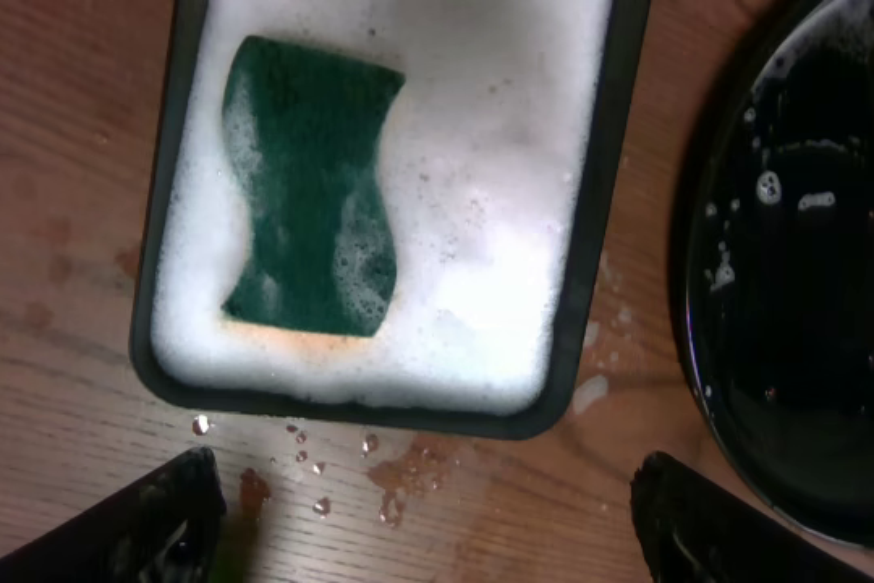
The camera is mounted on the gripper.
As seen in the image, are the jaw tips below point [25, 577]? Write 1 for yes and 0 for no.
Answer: 0.
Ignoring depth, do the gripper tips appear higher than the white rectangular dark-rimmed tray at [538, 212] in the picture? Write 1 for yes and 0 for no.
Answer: 0.
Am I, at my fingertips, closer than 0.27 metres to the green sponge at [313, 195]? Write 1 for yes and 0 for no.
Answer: 1
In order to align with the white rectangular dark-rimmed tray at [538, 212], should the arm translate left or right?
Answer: Right.
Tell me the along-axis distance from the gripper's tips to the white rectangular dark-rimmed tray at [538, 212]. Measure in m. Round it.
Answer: Approx. 0.17 metres.
